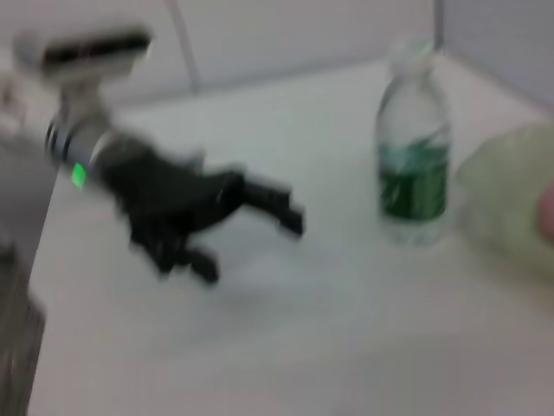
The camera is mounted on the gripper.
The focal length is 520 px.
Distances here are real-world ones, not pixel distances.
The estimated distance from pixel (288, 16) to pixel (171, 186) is 505 millimeters.
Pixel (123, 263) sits 489 millimeters from the camera.
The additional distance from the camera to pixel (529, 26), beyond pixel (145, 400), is 259 millimeters.
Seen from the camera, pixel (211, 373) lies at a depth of 376 millimeters.
